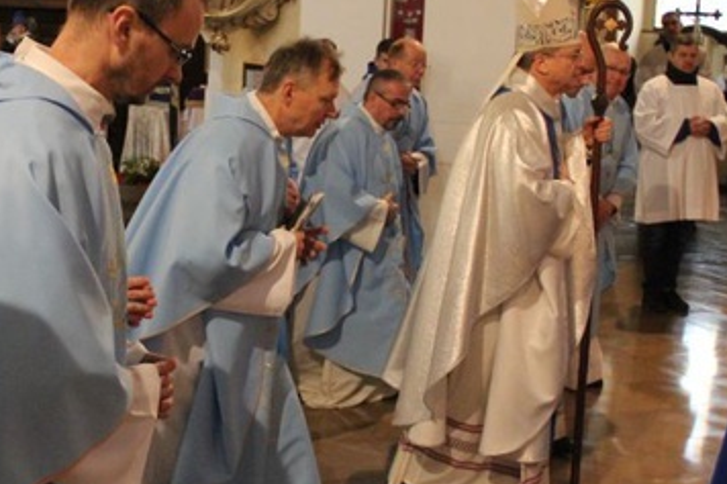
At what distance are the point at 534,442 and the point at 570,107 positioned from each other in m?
3.00

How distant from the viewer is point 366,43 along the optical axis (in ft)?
26.5

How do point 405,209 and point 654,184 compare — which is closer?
point 405,209

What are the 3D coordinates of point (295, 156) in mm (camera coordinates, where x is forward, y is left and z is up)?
(6978, 363, 453)

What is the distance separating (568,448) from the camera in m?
5.73

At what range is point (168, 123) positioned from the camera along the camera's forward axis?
12002mm

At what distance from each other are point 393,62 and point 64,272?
4.93 meters

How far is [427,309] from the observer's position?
4695mm

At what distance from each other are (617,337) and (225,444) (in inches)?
182

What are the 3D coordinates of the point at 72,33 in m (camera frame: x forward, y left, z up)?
(2.42, 0.54, 0.39)

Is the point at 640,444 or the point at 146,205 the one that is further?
the point at 640,444

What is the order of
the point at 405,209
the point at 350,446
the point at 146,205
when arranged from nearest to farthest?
the point at 146,205 < the point at 350,446 < the point at 405,209

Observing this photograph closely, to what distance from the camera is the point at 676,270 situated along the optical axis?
354 inches

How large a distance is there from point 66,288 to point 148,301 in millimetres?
537

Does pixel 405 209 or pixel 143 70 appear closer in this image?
pixel 143 70

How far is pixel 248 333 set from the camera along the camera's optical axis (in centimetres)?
381

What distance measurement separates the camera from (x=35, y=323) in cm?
206

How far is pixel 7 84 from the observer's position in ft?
7.70

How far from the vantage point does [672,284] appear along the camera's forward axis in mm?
8933

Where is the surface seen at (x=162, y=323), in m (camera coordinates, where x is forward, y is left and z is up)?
(3.57, 0.55, -0.22)

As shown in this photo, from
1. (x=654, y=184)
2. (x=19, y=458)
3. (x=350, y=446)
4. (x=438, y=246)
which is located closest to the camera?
(x=19, y=458)

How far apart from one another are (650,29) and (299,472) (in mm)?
10792

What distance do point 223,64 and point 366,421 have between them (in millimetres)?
3854
